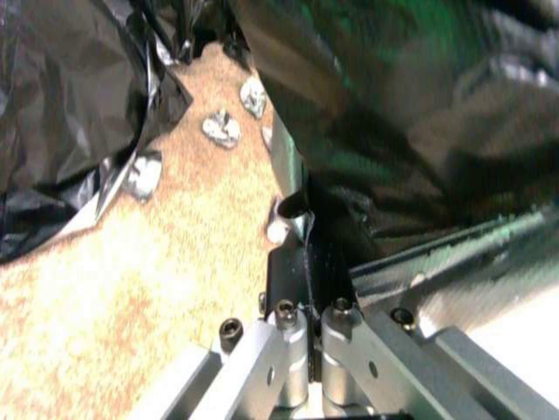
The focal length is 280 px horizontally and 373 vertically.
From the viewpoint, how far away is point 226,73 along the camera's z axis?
477mm

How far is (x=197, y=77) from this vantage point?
0.43 meters

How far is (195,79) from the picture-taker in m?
0.43

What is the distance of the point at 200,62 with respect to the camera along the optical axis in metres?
0.44

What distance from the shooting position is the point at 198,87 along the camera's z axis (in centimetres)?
42.6

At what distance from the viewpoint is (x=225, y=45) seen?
1.598 ft
